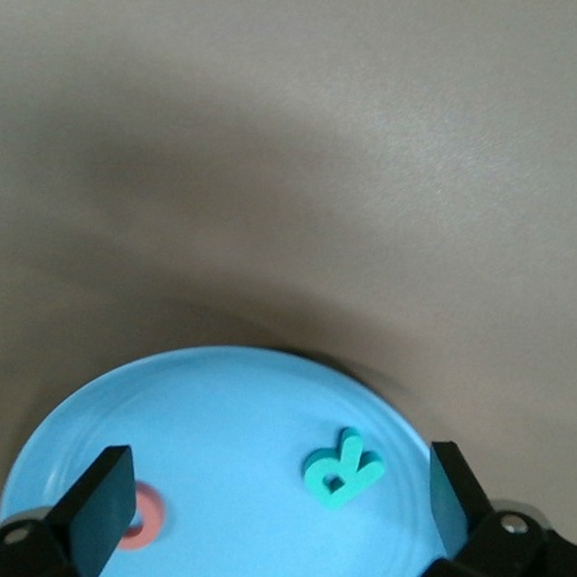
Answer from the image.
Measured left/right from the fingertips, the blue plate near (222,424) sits 3.0 cm to the left.
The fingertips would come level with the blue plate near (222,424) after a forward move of 5.9 cm.
